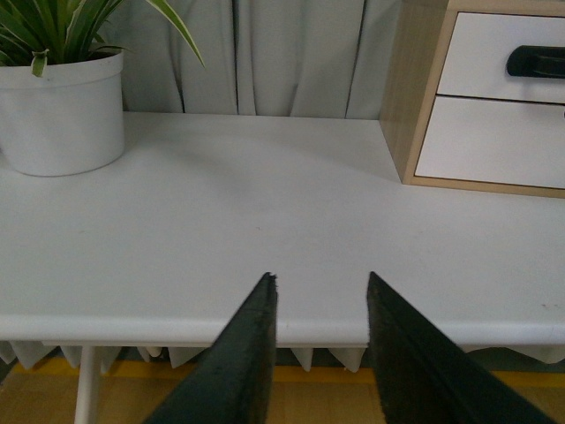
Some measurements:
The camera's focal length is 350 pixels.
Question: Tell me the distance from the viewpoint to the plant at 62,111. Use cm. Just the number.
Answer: 39.2

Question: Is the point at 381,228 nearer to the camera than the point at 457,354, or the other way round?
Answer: point at 457,354

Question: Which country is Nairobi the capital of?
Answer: Kenya

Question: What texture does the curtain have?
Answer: It has soft vertical folds.

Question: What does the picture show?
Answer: A mostly empty white table with a green plant in a white pot on the left, a wood-edged unit with white fronts on the right, a pale curtain behind, and dark gripper fingers in the foreground.

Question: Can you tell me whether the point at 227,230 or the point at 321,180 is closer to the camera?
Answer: point at 227,230

